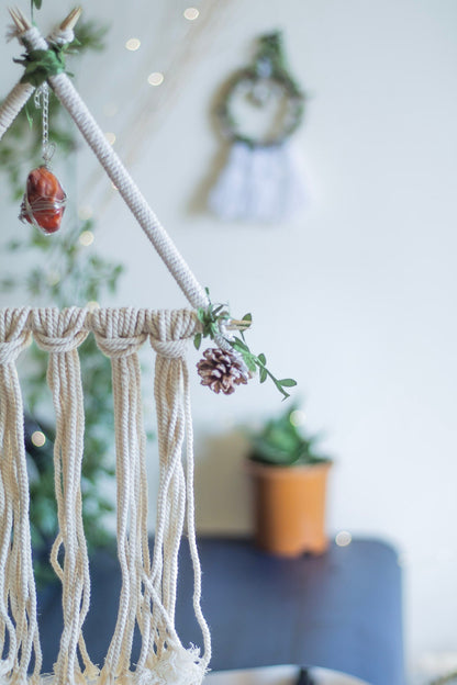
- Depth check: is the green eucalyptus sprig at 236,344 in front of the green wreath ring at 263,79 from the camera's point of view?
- yep
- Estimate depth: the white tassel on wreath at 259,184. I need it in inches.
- about 49.8 in
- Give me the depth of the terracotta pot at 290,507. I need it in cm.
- about 126.5 cm
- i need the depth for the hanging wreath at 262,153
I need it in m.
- about 1.266 m
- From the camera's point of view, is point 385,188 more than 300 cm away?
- nope
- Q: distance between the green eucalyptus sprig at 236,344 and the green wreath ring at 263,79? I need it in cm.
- about 54.5 cm
